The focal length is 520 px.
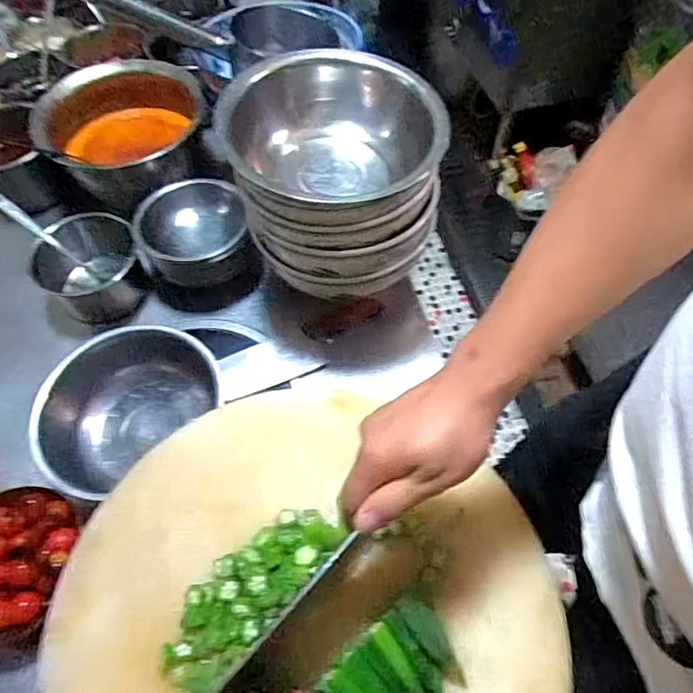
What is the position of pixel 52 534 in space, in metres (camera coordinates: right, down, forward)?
(-0.327, 0.209, 0.583)

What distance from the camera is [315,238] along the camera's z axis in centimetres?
62.2

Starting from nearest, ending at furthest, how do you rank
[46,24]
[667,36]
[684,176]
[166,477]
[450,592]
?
[684,176], [450,592], [166,477], [46,24], [667,36]

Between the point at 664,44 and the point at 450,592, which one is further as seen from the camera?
the point at 664,44

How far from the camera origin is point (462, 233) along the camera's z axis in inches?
79.30

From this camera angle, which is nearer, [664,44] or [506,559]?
[506,559]

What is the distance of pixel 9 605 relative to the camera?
1.820 ft

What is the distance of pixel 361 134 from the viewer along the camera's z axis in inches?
28.38

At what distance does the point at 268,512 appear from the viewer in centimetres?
52.9

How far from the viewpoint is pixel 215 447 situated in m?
0.557

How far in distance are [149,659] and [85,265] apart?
603mm

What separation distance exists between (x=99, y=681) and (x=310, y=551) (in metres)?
0.210

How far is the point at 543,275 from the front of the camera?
0.360 m

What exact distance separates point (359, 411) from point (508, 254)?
1.585 metres

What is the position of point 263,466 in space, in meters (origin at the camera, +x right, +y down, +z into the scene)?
(-0.087, 0.126, 0.553)

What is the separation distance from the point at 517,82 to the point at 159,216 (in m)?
1.340

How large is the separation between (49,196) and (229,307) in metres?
0.400

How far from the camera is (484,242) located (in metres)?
2.011

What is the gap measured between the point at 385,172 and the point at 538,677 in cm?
57.9

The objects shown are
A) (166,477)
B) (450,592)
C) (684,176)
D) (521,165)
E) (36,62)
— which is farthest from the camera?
(521,165)

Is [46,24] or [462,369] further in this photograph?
[46,24]

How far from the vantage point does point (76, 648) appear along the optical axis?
466mm

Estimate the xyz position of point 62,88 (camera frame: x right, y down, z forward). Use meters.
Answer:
(-0.483, -0.439, 0.891)
